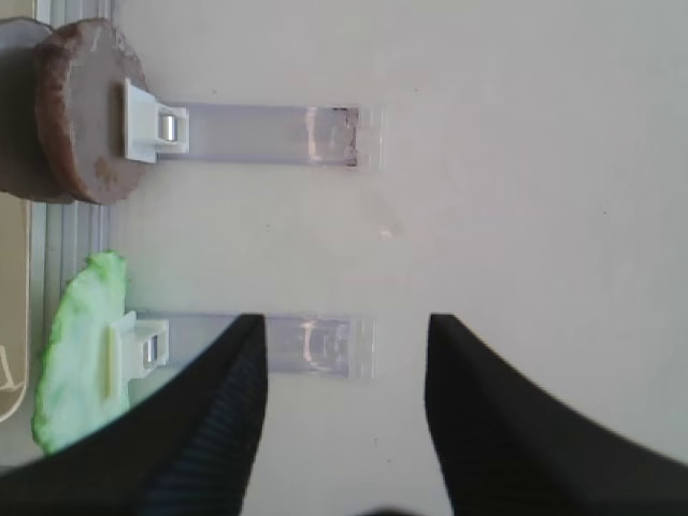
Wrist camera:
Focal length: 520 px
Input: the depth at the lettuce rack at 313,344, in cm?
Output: In this image, the depth of the lettuce rack at 313,344 is roughly 32 centimetres.
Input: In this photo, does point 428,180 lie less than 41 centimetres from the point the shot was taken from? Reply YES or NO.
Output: YES
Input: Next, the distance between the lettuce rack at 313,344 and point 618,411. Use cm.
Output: From the lettuce rack at 313,344 to point 618,411 it is 19 centimetres.
